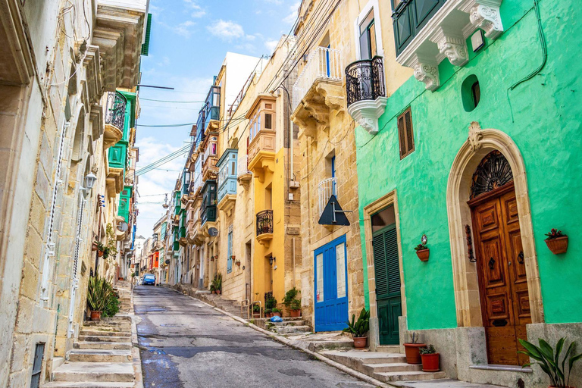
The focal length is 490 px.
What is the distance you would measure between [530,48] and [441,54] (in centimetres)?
217

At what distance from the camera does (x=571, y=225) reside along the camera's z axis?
20.0 ft

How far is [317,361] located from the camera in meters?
10.3

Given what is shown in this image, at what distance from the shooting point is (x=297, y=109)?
50.0 ft

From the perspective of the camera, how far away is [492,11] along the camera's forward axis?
763cm

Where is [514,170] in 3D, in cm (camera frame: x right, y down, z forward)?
(325, -35, 715)

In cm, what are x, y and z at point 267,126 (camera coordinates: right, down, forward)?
(-102, -297, 2178)

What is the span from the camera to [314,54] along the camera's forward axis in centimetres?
1434

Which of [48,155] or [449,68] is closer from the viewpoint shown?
[48,155]

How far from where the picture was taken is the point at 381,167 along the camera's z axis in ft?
37.2

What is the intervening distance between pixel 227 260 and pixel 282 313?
36.4 feet

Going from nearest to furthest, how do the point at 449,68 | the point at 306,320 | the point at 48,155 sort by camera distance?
1. the point at 48,155
2. the point at 449,68
3. the point at 306,320

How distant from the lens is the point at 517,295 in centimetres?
734

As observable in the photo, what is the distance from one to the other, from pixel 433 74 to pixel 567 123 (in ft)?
11.1

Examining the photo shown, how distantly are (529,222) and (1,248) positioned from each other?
20.5ft

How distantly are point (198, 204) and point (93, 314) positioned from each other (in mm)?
24573

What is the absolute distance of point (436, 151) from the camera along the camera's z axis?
360 inches

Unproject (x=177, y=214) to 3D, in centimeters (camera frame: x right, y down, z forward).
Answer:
(-1258, 223, 5459)

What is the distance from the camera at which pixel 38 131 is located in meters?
4.57

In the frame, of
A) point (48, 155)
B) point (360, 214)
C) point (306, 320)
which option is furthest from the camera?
point (306, 320)

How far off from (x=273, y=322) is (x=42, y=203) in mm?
11782

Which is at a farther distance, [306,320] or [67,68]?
[306,320]

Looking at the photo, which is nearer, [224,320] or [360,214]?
[360,214]
